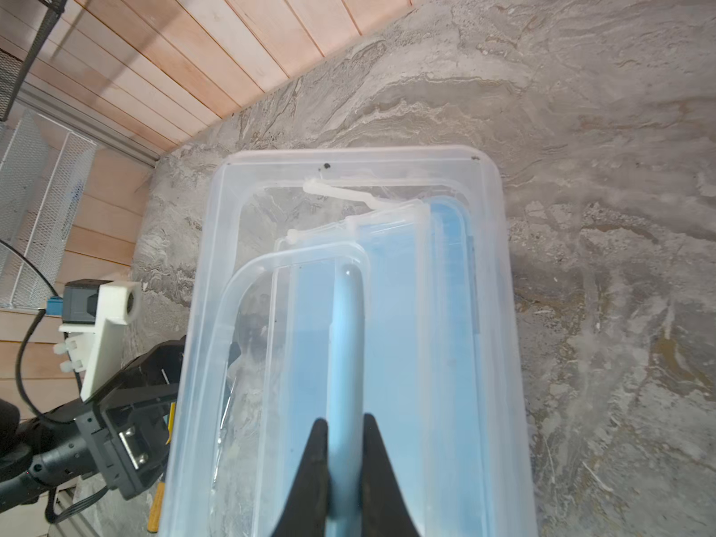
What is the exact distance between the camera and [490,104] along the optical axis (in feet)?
0.96

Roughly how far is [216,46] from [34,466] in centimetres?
54.7

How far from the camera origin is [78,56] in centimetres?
49.6

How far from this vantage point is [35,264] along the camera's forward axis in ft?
1.63

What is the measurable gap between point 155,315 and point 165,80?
0.42 m

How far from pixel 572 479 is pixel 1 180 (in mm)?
849

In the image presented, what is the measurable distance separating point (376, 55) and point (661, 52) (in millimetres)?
273

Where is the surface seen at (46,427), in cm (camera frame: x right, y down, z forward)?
(-24.5, 11.7, 21.8)

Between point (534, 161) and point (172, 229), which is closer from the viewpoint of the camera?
point (534, 161)

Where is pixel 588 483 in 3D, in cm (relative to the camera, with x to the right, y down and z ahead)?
(14.2, 12.5, 20.1)

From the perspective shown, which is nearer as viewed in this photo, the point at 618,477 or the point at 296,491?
the point at 296,491

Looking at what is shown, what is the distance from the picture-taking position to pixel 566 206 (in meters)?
0.24

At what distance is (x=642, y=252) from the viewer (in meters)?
0.21

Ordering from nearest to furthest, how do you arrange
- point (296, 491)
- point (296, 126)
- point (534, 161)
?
point (296, 491) → point (534, 161) → point (296, 126)

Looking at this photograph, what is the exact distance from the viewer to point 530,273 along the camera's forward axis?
0.24 meters

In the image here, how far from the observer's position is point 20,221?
497 mm

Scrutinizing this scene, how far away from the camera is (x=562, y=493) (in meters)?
0.21
